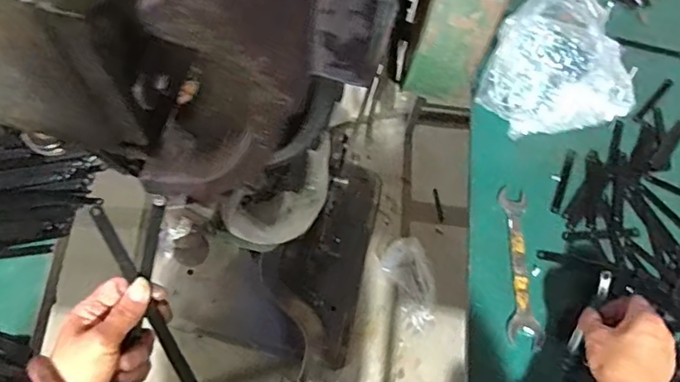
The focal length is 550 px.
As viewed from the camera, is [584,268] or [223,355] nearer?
[584,268]

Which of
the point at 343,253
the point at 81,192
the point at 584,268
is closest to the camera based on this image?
the point at 584,268

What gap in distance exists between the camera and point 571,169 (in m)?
0.759

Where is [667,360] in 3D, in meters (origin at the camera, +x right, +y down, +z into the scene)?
(0.302, 0.156, 0.522)

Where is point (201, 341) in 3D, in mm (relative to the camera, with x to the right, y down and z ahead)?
(-354, 385, 1398)

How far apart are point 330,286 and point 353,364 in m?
0.238

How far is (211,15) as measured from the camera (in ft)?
0.518

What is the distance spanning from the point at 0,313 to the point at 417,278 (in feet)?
3.529

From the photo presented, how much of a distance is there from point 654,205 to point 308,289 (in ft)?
2.724

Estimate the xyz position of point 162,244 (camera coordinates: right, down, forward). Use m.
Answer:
(-0.170, 0.051, 0.519)

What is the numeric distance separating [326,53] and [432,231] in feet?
5.059

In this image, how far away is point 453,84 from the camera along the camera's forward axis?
2.161 ft

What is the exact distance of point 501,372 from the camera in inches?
25.60

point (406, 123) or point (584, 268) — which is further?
point (406, 123)

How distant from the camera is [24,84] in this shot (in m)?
0.243

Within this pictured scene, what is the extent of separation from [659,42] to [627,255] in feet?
1.245

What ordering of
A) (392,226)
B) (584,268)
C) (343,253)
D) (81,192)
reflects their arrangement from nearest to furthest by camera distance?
(584,268)
(81,192)
(343,253)
(392,226)

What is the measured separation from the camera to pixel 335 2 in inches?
5.46

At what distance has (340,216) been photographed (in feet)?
4.601

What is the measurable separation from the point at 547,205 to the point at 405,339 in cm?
84.2

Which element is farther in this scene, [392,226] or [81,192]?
[392,226]

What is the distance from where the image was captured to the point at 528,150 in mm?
767

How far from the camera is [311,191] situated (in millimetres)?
625
